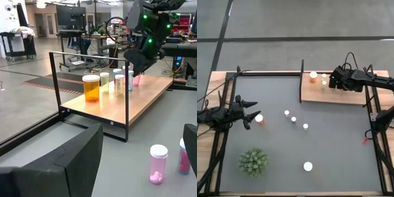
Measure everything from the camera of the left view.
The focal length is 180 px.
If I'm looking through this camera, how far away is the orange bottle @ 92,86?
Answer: 0.488 m.
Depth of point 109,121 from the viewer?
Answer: 0.404 m.
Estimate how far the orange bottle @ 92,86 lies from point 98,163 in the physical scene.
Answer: 0.398 m.
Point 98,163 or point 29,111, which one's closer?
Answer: Point 98,163.
